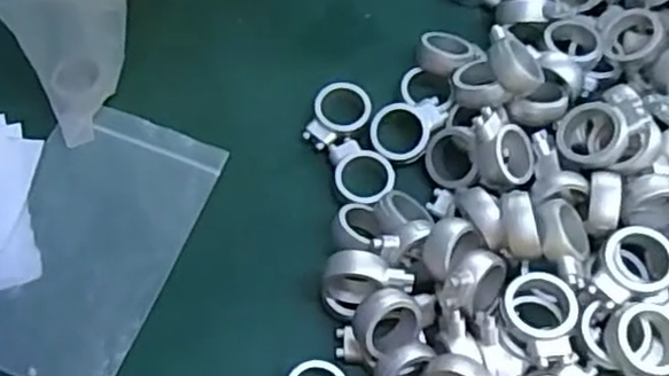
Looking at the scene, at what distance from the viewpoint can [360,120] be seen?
32.3 cm

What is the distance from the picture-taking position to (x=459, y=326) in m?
0.27

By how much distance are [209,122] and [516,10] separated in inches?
5.93

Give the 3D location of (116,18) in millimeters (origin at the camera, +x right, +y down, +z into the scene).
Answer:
(-93, -72, 298)

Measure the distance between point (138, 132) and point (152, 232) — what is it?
49 mm

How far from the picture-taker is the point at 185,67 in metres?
0.34

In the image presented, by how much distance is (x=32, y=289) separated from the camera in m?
0.29

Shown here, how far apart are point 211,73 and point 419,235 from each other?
0.13 m

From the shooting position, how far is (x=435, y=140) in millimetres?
317

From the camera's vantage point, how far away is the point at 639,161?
29.9cm

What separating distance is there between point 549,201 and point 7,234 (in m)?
0.22

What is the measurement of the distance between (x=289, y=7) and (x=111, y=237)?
0.15 metres

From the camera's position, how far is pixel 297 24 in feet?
1.18

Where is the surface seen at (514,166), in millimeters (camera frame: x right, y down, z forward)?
(75, -9, 312)

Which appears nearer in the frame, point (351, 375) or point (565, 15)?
point (351, 375)

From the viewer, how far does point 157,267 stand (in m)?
0.30

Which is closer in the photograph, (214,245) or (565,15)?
(214,245)

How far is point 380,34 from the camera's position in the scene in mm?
352

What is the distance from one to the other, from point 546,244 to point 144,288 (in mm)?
160

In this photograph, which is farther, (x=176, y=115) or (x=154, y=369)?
(x=176, y=115)

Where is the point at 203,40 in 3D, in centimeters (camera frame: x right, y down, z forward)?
(-6.6, -7.4, 35.5)
